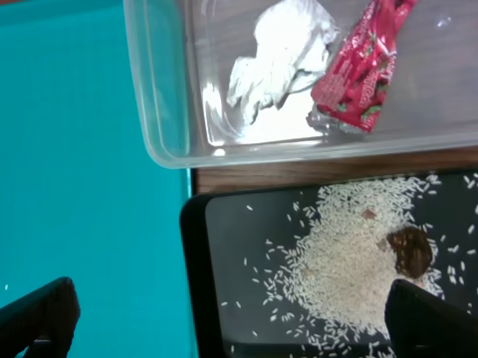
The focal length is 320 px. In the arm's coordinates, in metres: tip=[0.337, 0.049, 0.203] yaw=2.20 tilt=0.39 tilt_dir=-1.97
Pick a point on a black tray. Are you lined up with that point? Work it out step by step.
Black tray: at (227, 230)
Spot straight below the gripper: (279, 195)
Error right in the picture ≈ -0.048 m
Error up in the picture ≈ -0.035 m
Picture right, in the arm's axes = (cos(yaw), sin(yaw)) = (cos(2.20), sin(2.20)) = (-0.589, 0.808)
Picture up, in the arm's axes = (-sin(yaw), cos(yaw)) = (-0.808, -0.589)
Move = error right × picture right + error up × picture up = -0.048 × (-0.589, 0.808) + (-0.035) × (-0.808, -0.589) = (0.057, -0.018) m
Target = tip + move = (0.337, 0.049) + (0.057, -0.018) = (0.394, 0.031) m
Length of the move = √(0.057² + (-0.018)²) = 0.060 m
Lined up (within 0.02 m)? 0.060 ≥ 0.02, so no
